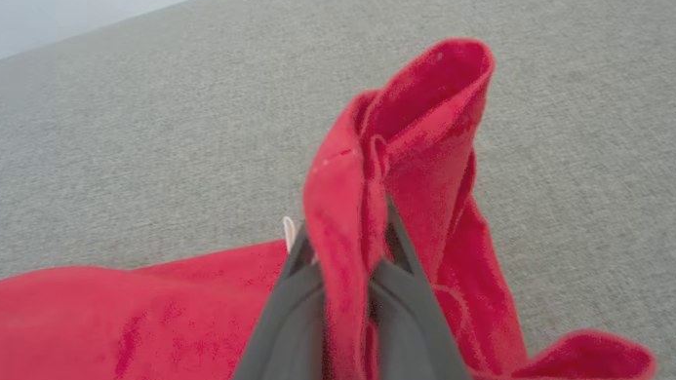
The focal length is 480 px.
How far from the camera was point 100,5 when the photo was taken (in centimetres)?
55.4

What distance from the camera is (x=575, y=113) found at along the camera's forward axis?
8.33 inches

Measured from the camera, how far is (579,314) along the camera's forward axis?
0.162 m

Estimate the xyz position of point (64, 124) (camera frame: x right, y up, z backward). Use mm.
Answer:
(-167, 40, -298)

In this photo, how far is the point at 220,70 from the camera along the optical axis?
294mm

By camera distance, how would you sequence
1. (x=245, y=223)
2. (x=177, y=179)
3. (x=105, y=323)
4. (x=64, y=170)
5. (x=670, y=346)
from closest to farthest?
(x=670, y=346) → (x=105, y=323) → (x=245, y=223) → (x=177, y=179) → (x=64, y=170)

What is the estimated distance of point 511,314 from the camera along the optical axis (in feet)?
0.512

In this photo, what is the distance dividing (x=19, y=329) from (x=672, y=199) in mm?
251

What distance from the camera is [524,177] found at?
0.197m

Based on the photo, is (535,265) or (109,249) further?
(109,249)

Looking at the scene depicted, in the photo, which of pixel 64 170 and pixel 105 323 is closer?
pixel 105 323

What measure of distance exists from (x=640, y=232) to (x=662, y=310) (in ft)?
0.097

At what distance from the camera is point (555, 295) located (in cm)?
16.7

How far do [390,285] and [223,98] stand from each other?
0.217 metres

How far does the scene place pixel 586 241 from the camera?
0.576 feet

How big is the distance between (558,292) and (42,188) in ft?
0.837

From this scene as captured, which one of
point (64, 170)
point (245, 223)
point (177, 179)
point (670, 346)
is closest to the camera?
point (670, 346)

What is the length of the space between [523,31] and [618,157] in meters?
0.097

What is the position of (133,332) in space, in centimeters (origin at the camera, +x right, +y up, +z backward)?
(-7.2, -5.0, -17.7)

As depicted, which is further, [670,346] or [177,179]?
[177,179]

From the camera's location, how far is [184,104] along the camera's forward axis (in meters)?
0.278

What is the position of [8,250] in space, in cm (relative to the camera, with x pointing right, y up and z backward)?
(-15.8, -2.9, -23.8)

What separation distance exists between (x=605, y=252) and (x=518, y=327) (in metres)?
0.048
